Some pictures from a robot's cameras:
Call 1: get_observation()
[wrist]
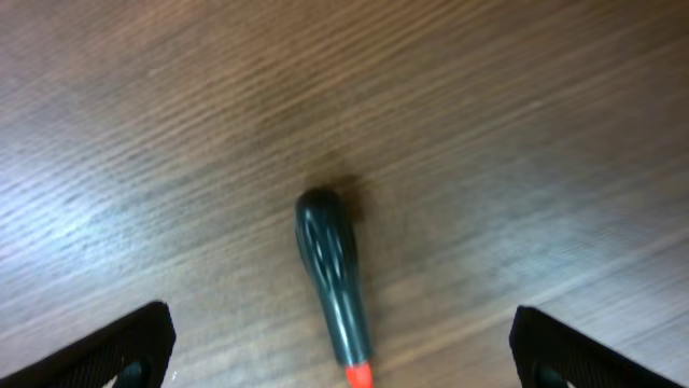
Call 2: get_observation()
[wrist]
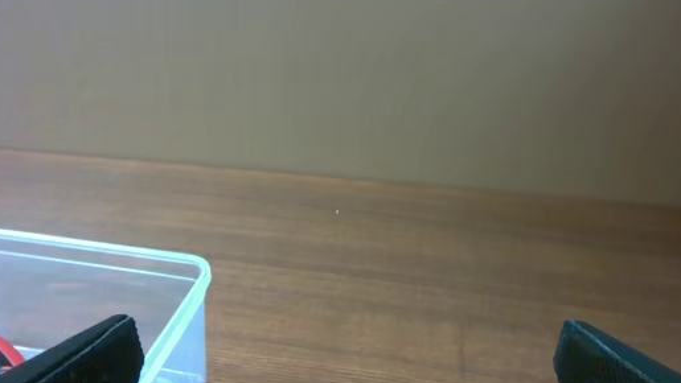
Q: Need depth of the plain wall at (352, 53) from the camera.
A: 56.3 cm
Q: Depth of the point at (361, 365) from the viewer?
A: 33.1 cm
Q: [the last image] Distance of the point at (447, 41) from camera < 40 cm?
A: No
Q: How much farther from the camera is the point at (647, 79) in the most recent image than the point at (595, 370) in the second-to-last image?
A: 47.5 cm
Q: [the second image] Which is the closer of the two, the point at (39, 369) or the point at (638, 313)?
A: The point at (39, 369)
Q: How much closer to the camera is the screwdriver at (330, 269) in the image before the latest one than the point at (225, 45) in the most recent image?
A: 43.7 cm
